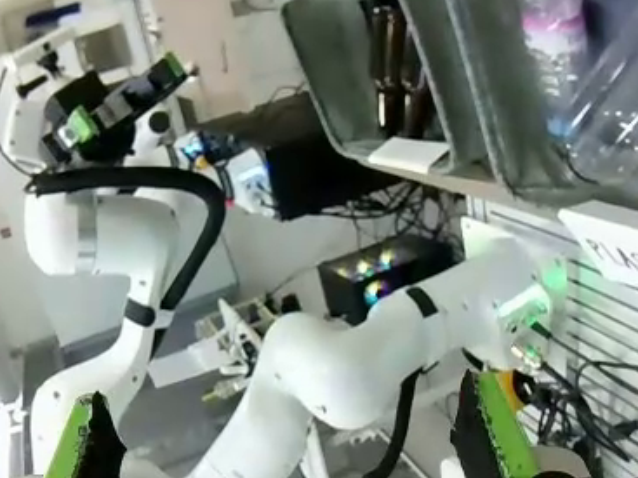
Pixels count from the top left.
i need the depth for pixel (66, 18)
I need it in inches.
It's 211.0 in away.
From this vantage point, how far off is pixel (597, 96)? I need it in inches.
Around 19.9 in.
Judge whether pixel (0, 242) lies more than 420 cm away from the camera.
yes
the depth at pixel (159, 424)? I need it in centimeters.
463.2 cm.
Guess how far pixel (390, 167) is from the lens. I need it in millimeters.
It's 738 mm away.
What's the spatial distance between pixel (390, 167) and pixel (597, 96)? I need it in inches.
About 11.2 in, straight-line.
